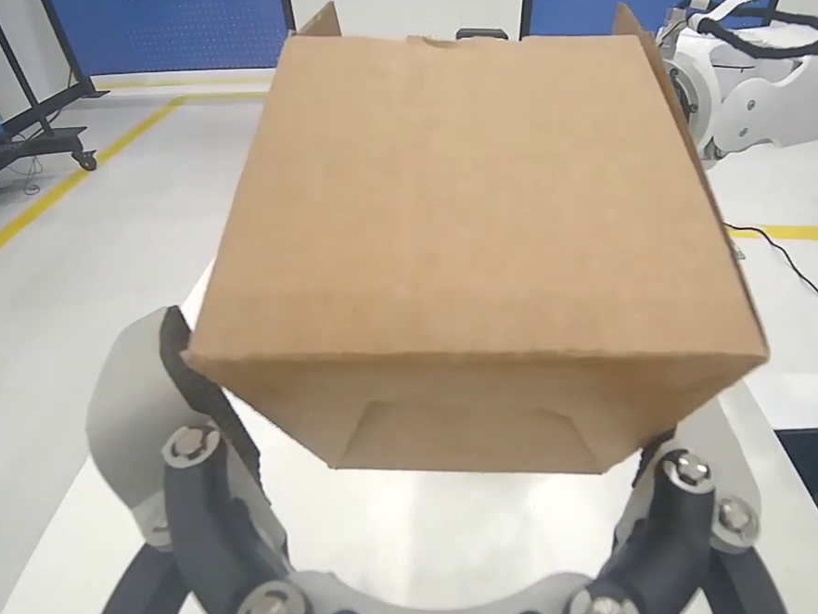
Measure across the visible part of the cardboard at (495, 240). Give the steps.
True size ~ 8.2 cm
Edge pixels: (221, 243), (726, 239)
Size in pixels = sqrt((726 - 221)**2 + (243 - 239)**2) = 505 px
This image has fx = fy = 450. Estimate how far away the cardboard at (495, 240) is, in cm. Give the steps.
Distance from the camera = focal length * true size / size in pixels = 450 * 8.2 / 505 = 7.3 cm
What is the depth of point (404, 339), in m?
0.06
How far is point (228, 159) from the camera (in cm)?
218.4
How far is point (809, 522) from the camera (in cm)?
33.7
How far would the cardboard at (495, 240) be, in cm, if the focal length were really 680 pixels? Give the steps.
Distance from the camera = focal length * true size / size in pixels = 680 * 8.2 / 505 = 11.0 cm
